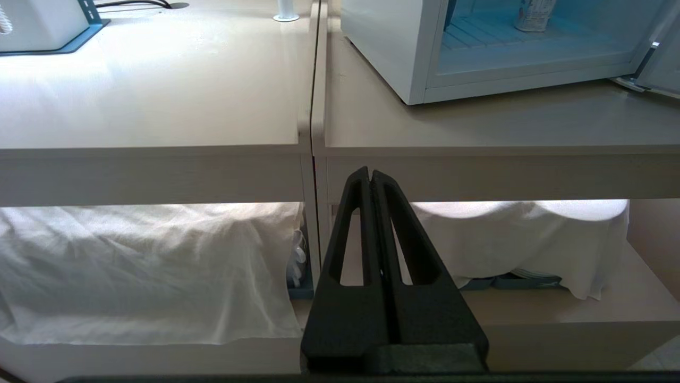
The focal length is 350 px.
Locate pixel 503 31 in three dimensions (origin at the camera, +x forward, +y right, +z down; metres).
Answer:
(0.540, 0.254, -0.258)

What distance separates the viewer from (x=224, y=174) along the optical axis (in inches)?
17.41

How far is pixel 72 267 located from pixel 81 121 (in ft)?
1.47

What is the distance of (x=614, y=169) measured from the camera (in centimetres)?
44.9

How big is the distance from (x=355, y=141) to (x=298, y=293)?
0.47 metres

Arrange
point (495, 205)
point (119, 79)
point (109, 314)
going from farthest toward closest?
point (109, 314)
point (495, 205)
point (119, 79)

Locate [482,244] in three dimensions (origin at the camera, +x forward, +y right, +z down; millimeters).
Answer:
(720, 294, 98)

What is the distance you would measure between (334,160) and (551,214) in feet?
1.60

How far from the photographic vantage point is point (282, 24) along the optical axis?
2.378 feet

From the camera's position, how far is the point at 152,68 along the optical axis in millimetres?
568

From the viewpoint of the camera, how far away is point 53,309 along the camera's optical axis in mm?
781

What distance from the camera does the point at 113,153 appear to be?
1.366 feet

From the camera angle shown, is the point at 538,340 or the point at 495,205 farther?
the point at 538,340

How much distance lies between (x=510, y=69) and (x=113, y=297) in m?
0.87

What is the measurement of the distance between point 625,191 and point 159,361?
970 mm

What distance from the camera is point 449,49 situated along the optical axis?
1.595 ft

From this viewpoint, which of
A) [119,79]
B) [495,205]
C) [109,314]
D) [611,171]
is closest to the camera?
[611,171]

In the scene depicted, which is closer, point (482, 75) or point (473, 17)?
point (482, 75)

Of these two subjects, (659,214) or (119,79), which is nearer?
(119,79)

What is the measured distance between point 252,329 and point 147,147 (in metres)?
0.48

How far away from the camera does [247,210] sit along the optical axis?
0.70m

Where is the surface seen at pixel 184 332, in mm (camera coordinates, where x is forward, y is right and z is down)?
(754, -338, 294)

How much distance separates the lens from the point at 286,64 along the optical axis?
57.8 centimetres
